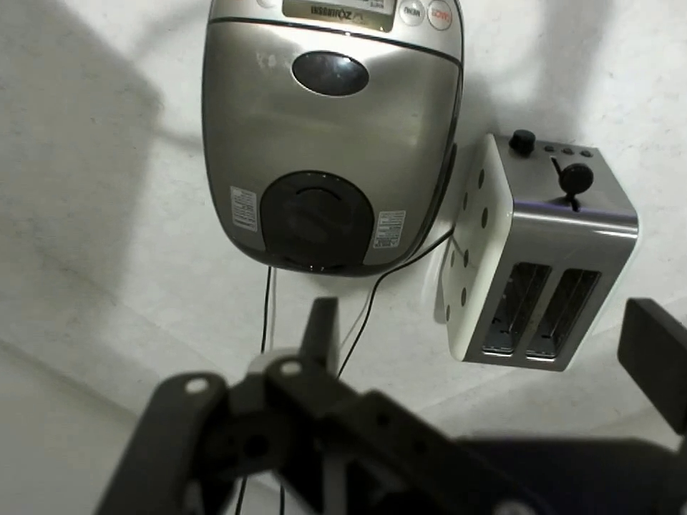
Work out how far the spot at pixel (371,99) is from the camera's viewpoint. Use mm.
414mm
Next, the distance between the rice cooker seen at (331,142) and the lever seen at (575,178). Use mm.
244mm
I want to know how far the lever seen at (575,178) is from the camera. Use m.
0.497m
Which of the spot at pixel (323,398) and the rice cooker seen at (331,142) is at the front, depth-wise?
the spot at pixel (323,398)
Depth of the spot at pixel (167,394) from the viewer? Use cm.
10.8cm
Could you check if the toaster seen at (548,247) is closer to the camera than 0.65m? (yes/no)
yes
